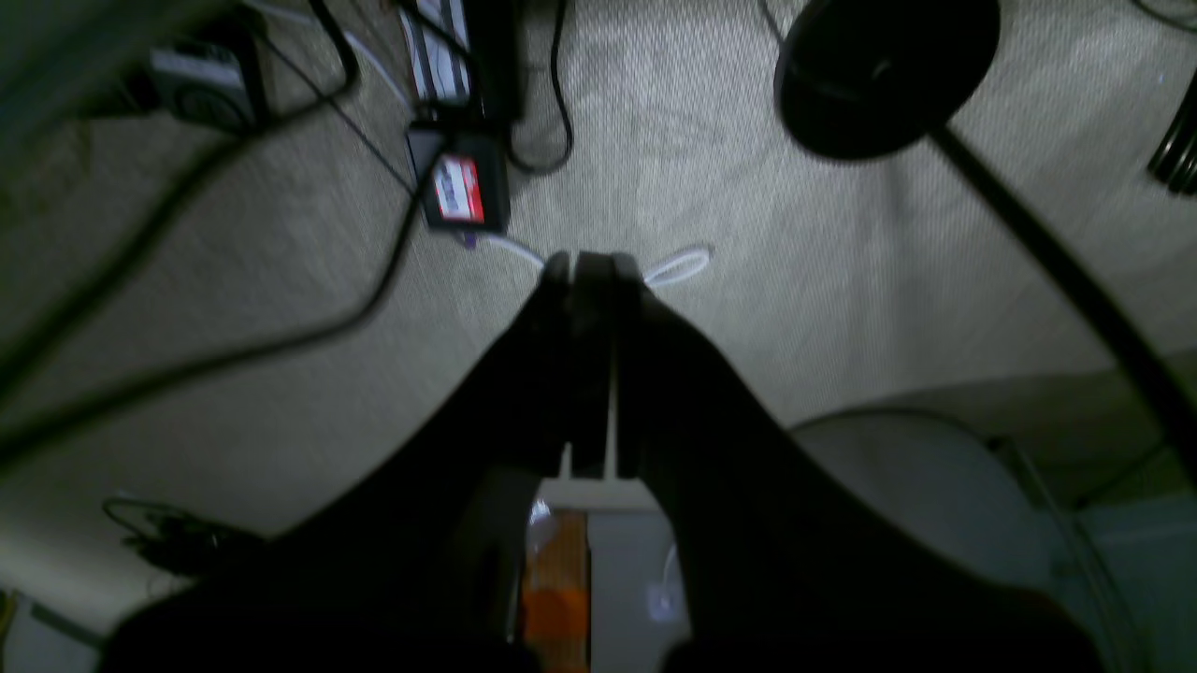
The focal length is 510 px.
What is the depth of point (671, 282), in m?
0.815
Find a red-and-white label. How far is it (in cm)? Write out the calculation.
Location: (459, 193)
Edges: (453, 156), (462, 220)
Size in pixels = √((462 - 453)² + (220 - 156)²) = 65 px
Real size ≈ 7.4 cm
Depth = focal length × real size / size in pixels = 510 × 7.4 / 65 = 58.1 cm
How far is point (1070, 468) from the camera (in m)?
1.354
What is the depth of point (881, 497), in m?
1.017
